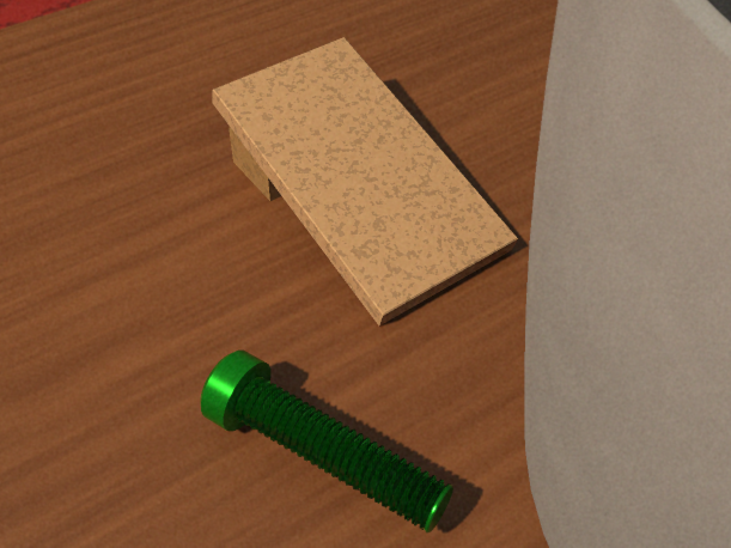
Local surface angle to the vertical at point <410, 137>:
77°
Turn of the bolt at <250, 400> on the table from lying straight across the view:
33°
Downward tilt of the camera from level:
49°
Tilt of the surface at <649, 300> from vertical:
3°
